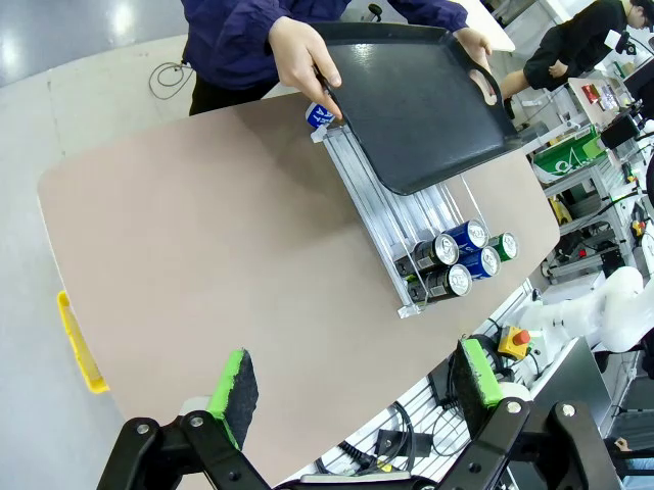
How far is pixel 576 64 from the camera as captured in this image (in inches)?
67.02

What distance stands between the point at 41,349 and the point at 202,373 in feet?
3.400

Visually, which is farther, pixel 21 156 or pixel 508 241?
pixel 21 156

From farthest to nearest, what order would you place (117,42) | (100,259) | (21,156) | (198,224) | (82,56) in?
(117,42)
(82,56)
(21,156)
(198,224)
(100,259)

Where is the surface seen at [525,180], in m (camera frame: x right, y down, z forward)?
(0.590, -0.207, 0.979)

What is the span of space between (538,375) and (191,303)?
1.018m

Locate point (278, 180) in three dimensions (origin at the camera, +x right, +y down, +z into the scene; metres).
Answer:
(-0.082, -0.118, 0.619)

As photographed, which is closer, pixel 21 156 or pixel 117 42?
pixel 21 156

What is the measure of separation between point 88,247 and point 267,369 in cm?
32.1

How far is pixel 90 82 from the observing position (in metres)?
1.347

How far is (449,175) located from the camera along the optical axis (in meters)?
0.523

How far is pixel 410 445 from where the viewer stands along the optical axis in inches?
28.58

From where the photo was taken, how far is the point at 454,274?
57.2cm

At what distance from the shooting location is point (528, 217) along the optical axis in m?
0.931

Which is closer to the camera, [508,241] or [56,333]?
[508,241]

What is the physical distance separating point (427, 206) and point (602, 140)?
1.311ft

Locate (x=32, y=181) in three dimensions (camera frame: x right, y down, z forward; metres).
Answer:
(-1.194, -0.279, 1.146)

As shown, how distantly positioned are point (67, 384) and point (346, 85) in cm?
132.3

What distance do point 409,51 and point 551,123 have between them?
2.920m

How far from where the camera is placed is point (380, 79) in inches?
21.04

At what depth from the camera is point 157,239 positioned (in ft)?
1.671

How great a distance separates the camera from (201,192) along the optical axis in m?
0.557

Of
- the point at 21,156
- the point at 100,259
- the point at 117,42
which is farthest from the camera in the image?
the point at 117,42
